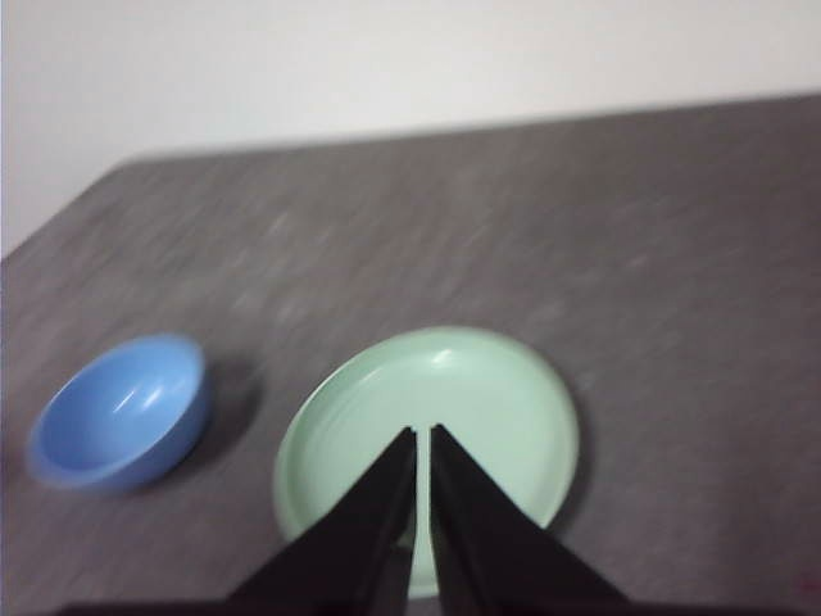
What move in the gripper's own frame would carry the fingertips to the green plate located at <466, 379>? right 1.4 in / down 5.5 in / forward 11.4 in
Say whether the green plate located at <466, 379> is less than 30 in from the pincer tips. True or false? true
